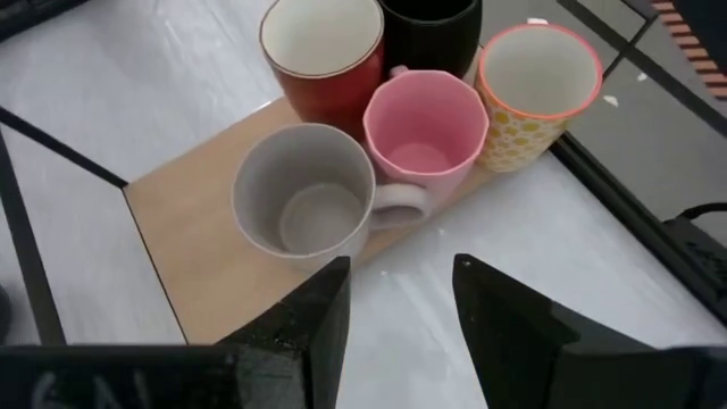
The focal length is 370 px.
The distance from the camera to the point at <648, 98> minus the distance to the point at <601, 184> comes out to 1016 millimetres.
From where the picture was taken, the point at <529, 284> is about 353 millimetres away.
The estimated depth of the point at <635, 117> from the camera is 1361 millimetres.
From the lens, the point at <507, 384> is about 74 millimetres away.
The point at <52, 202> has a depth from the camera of 416 millimetres.
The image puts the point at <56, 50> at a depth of 500 millimetres.
